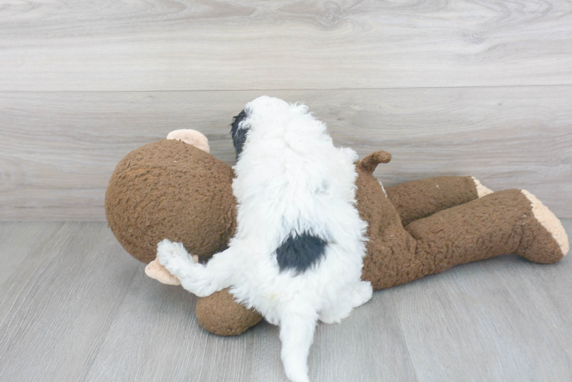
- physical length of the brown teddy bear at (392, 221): 0.56 metres
